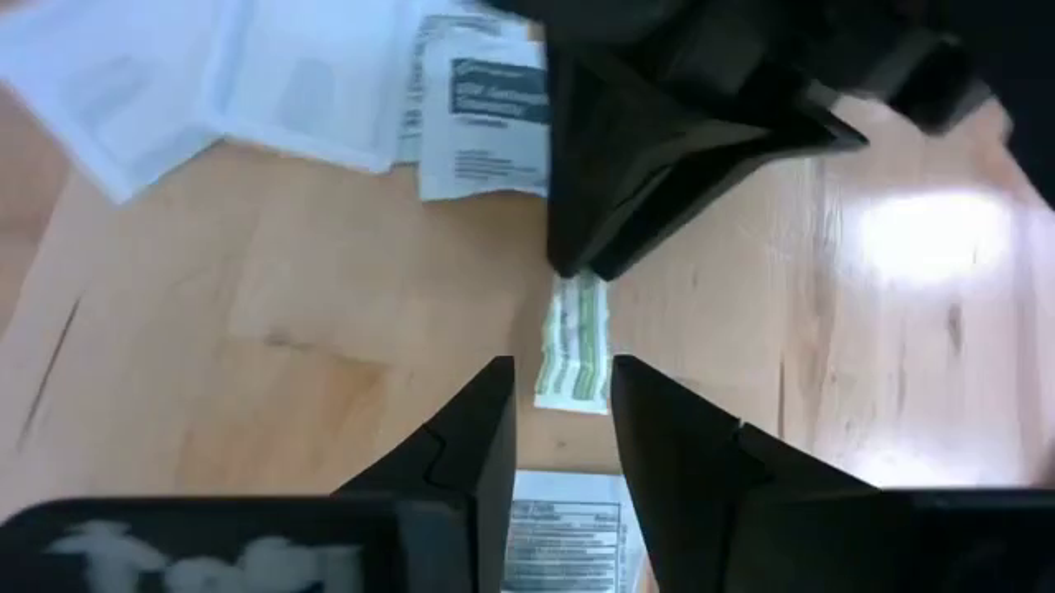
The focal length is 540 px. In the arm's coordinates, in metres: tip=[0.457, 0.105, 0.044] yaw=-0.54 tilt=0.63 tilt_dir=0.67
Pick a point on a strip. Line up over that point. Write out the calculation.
Strip: at (577, 353)
Where the gripper would land: (518, 397)
Gap right in the picture ~ 0.019 m
Gap up in the picture ~ 0.014 m
Picture right, in the arm's axes = (cos(yaw), sin(yaw)) = (cos(-0.54), sin(-0.54)) = (0.858, -0.514)
Picture up, in the arm's axes = (-sin(yaw), cos(yaw)) = (0.514, 0.858)
Move = gap right * picture right + gap up * picture up = 0.019 * (0.858, -0.514) + 0.014 * (0.514, 0.858) = (0.023, 0.002) m
Target = tip + move = (0.457, 0.105) + (0.023, 0.002) = (0.480, 0.107) m
Distance to move = sqrt(0.023**2 + 0.002**2) = 0.023 m
Already lined up (within 0.02 m)? 0.023 >= 0.02, so no
